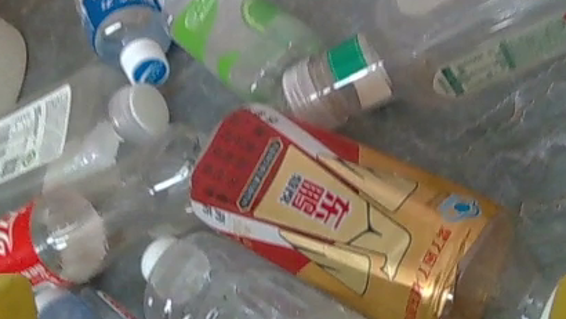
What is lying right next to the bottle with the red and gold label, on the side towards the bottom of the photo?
A clear bottle with a white cap is lying next to it.
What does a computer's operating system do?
It manages the computer's hardware and lets other programs run on it.
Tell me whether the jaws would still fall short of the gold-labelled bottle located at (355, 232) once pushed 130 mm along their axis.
No.
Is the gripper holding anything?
No, the gripper doesn't appear to be holding anything.
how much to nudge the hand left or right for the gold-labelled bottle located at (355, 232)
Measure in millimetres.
Looks like 25 mm to the right.
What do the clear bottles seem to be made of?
Clear plastic
